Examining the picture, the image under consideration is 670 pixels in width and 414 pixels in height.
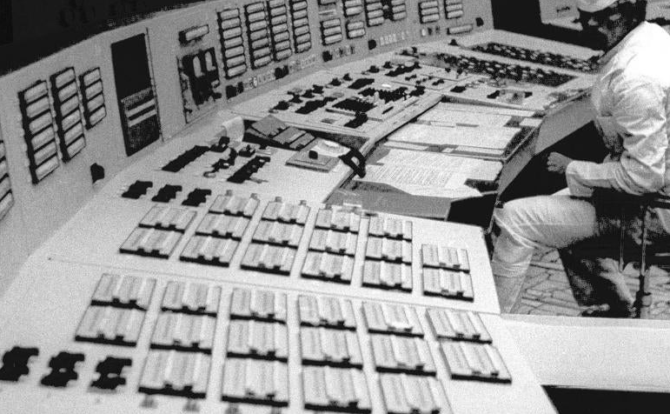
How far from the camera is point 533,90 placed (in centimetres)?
365

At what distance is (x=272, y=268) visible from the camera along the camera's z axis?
179cm

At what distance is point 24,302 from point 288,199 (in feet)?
2.59

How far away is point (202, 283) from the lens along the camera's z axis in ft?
5.53

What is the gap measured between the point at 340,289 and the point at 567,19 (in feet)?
11.1

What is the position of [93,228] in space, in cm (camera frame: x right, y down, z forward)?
(-46, 4, 190)

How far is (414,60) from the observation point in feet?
12.6

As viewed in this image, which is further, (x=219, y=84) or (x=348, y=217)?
(x=219, y=84)

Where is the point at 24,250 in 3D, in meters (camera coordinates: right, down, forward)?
(-0.54, 0.08, 1.73)

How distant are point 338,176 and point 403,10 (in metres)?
1.77

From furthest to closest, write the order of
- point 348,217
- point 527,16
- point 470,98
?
1. point 527,16
2. point 470,98
3. point 348,217

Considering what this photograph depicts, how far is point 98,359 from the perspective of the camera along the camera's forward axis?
1407 mm

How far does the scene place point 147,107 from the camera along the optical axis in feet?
8.04

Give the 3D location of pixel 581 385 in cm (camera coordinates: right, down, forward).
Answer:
(40, 29, 160)

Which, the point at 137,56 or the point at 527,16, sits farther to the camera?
the point at 527,16

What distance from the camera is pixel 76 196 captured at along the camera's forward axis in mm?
2010

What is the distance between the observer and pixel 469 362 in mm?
1512

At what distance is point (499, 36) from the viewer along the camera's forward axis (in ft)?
14.8

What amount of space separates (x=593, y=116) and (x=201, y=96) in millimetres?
1254

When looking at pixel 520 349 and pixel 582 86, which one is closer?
pixel 520 349

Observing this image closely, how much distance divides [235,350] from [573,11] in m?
3.83

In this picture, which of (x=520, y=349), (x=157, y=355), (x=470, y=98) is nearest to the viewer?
(x=157, y=355)

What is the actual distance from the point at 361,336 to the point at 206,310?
251 mm
